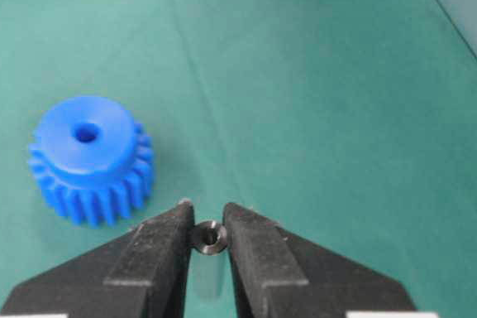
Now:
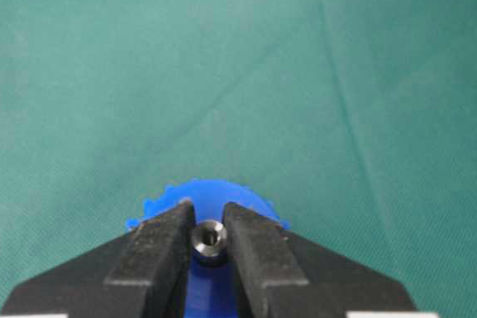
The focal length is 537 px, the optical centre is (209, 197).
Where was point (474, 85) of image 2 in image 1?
[285, 44]
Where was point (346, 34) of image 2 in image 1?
[195, 19]
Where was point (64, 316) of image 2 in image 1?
on the gripper
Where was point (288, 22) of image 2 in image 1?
[154, 15]
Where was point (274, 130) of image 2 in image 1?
[144, 83]
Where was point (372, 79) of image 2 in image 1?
[213, 46]
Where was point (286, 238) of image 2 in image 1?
on the gripper
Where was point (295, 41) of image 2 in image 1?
[159, 27]
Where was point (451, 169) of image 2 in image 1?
[267, 97]
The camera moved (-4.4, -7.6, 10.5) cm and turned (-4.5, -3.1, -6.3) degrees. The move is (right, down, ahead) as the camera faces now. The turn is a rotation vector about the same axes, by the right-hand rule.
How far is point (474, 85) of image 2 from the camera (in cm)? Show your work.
Same point in image 1: (285, 44)
Lens distortion: small
Without the rotation = (285, 44) rotated by (4.5, 3.1, 6.3) degrees = (337, 7)
Parallax in x = 337 − 474 = -137 px
Pixels from centre = 337 − 209 = 128 px
Depth = (focal length × move right − pixels from centre × move ahead) / parallax = (537 × (-4.4) − 128 × 10.5) / (-137) = (-2362.8 − 1344) / (-137) = -3706.8 / (-137) = 27.1 cm
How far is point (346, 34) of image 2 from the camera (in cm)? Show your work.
Same point in image 1: (195, 19)
Lens distortion: small
Without the rotation = (195, 19) rotated by (4.5, 3.1, 6.3) degrees = (247, -28)
Parallax in x = 247 − 346 = -99 px
Pixels from centre = 247 − 209 = 38 px
Depth = (focal length × move right − pixels from centre × move ahead) / parallax = (537 × (-4.4) − 38 × 10.5) / (-99) = (-2362.8 − 399) / (-99) = -2761.8 / (-99) = 27.9 cm
